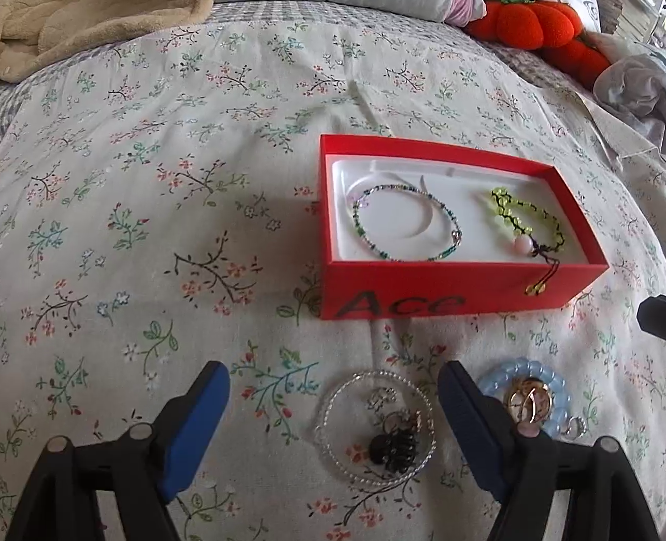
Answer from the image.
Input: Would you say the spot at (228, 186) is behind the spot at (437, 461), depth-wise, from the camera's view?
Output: Yes.
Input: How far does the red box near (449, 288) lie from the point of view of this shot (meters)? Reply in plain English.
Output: Seen from the camera, the red box near (449, 288) lies at a depth of 0.150 metres.
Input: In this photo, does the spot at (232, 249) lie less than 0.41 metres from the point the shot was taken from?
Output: Yes.
